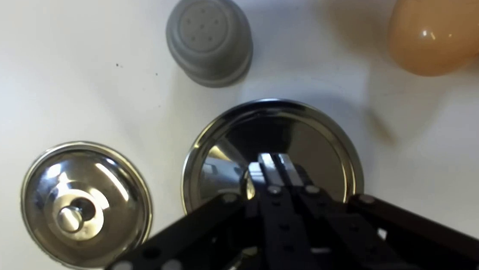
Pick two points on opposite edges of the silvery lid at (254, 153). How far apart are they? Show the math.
Real span ~ 10.1 cm
Endpoints: (185, 159), (354, 146)
Span in pixels = sqrt((354 - 185)**2 + (159 - 146)**2) = 169 px
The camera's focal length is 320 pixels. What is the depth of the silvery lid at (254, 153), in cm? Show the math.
Depth = focal length * real span / span in pixels = 320 * 10.1 / 169 = 19.1 cm
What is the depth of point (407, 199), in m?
0.20
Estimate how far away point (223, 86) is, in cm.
19.1
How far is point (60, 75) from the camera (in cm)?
20.4
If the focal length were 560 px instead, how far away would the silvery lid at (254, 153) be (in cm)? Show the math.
Depth = focal length * real span / span in pixels = 560 * 10.1 / 169 = 33.5 cm
